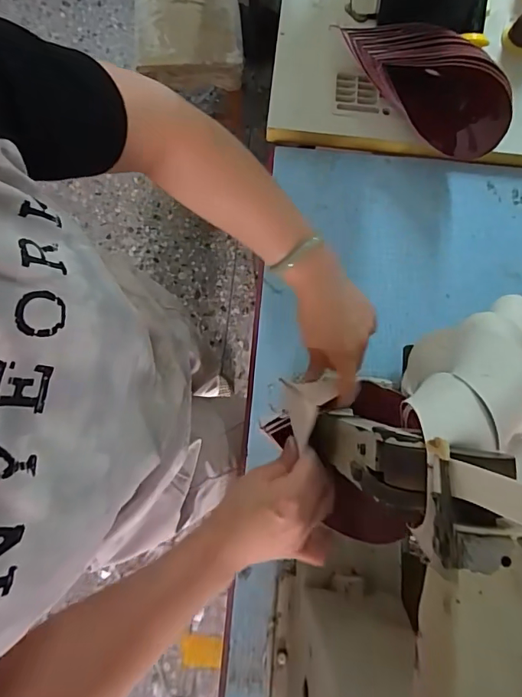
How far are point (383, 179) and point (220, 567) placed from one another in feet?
1.794

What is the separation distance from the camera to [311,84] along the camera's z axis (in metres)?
0.659

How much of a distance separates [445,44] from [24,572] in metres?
0.726

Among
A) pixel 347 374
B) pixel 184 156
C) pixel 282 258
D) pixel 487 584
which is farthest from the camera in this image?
pixel 347 374

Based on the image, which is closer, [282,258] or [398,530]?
[282,258]

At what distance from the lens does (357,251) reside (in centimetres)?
67.4

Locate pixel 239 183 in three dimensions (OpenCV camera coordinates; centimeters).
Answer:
(-2.0, -16.1, 40.6)

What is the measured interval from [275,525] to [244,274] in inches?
41.99

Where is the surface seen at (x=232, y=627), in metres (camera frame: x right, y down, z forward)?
(-0.033, 0.315, 0.640)

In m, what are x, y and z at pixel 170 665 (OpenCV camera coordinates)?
(-0.225, 0.750, 1.361)

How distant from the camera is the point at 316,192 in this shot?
680 mm

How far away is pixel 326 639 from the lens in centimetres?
51.4

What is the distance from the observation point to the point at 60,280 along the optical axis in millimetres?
248

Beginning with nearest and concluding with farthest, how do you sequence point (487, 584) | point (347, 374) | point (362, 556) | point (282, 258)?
point (487, 584), point (282, 258), point (347, 374), point (362, 556)

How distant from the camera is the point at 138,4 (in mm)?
959

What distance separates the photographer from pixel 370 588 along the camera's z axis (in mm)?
588

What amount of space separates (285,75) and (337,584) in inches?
27.79

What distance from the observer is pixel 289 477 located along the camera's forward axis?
0.464 m

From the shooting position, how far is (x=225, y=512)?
1.455 ft

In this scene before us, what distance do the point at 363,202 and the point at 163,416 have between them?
439mm

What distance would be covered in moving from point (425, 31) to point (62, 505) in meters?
0.710

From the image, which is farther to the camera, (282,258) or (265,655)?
(265,655)

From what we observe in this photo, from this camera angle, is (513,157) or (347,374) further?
(513,157)
